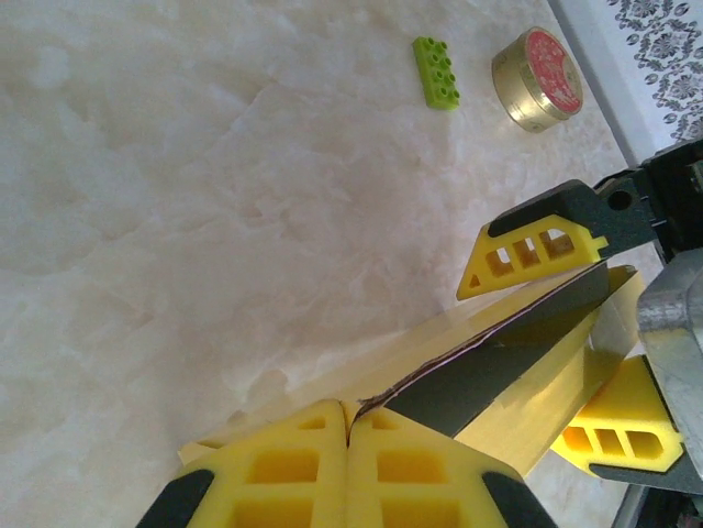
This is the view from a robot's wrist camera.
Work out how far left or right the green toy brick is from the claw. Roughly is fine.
8 centimetres right
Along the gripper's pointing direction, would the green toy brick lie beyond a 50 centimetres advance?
No
